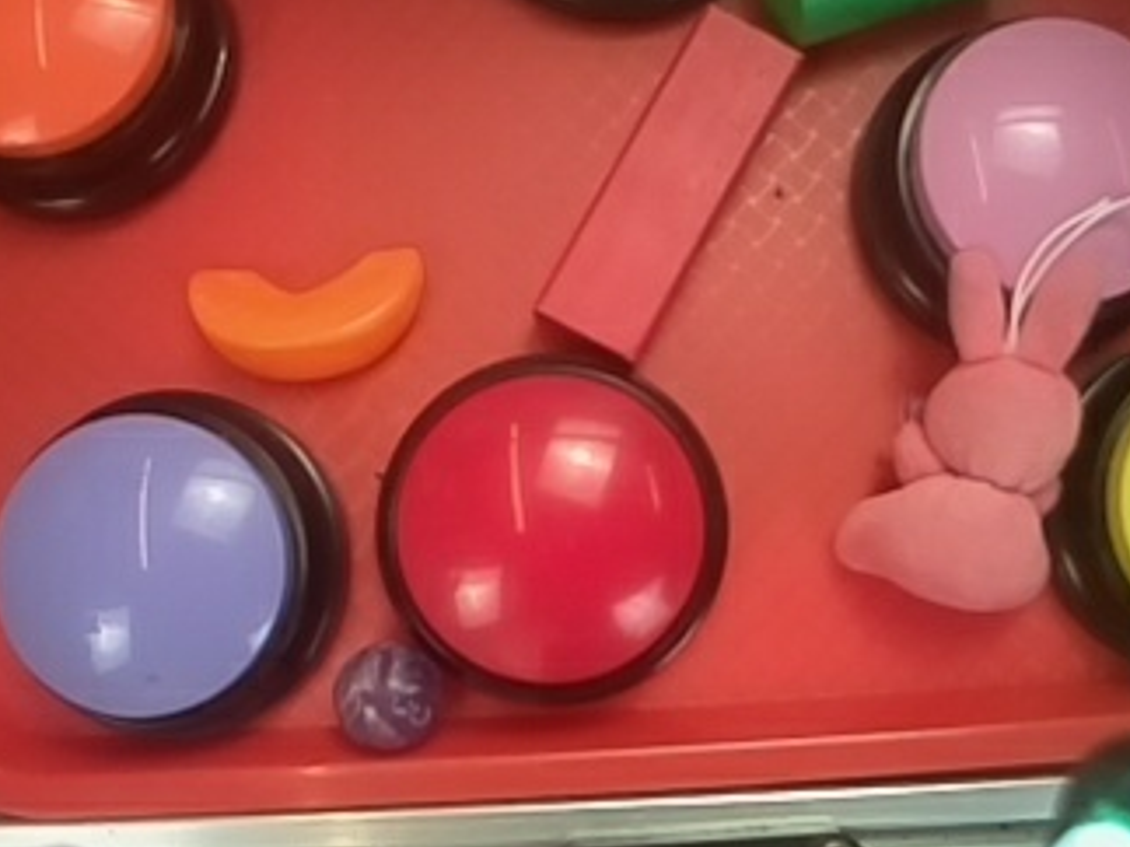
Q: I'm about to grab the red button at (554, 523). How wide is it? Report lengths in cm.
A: 8.2
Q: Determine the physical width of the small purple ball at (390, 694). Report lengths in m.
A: 0.026
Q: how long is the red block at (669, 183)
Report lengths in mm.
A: 91
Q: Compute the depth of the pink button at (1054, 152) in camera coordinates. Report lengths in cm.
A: 26.7
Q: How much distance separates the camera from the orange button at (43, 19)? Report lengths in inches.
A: 10.7
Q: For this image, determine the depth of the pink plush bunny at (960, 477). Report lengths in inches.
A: 10.6
